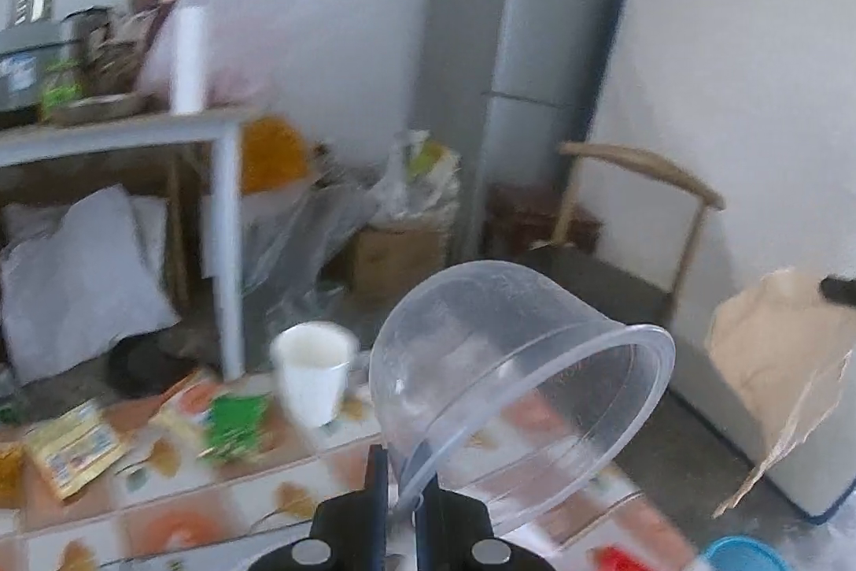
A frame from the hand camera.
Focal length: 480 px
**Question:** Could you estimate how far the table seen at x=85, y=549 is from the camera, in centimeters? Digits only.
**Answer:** 30.3

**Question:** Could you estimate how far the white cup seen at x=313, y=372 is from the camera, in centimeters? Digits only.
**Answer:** 42.5

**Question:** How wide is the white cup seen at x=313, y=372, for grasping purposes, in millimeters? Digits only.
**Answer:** 74

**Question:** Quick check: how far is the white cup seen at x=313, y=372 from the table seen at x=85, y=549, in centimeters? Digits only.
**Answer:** 25.9

